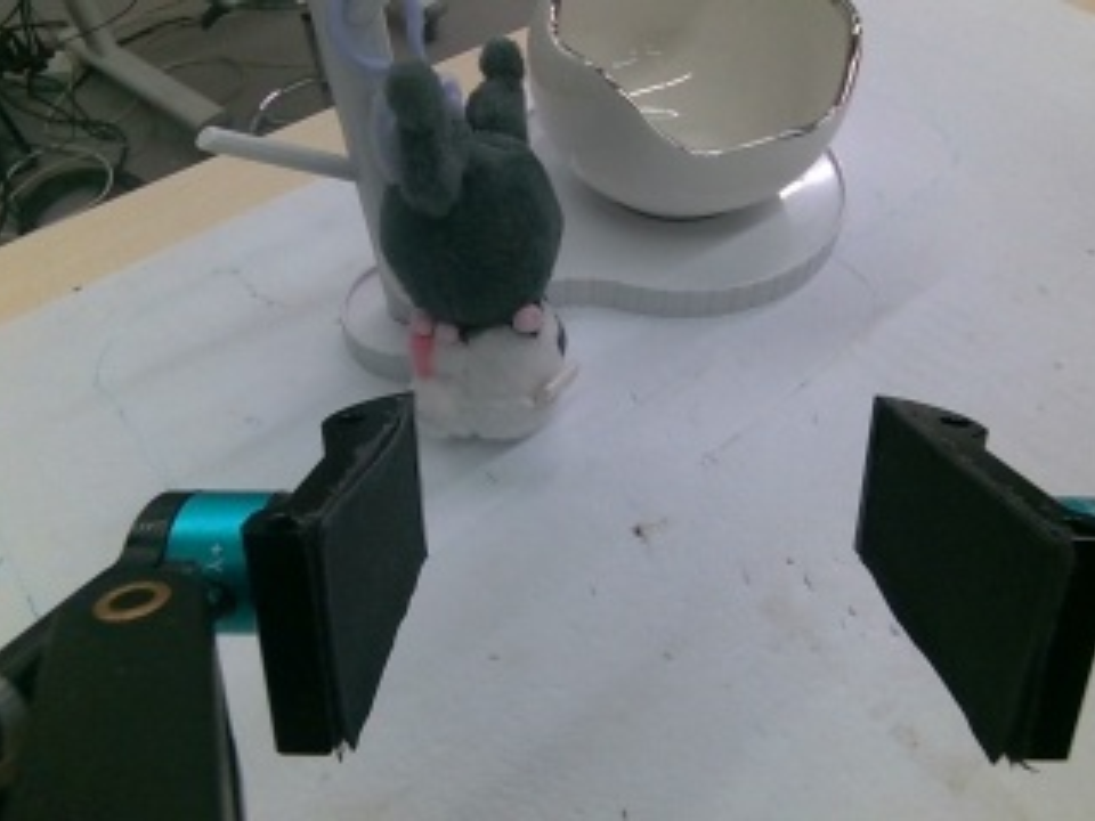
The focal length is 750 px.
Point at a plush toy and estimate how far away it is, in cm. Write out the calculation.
Location: (467, 210)
Endpoints: (392, 265), (559, 225)
Size in the image = sqrt((559 - 392)**2 + (265 - 225)**2) = 172 px
Real size ~ 5.3 cm
Depth = focal length * real size / size in the image = 750 * 5.3 / 172 = 23.1 cm
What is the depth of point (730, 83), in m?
0.34
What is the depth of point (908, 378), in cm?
30.0
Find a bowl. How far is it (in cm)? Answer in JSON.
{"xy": [689, 90], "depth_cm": 34.6}
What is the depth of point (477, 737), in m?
0.22
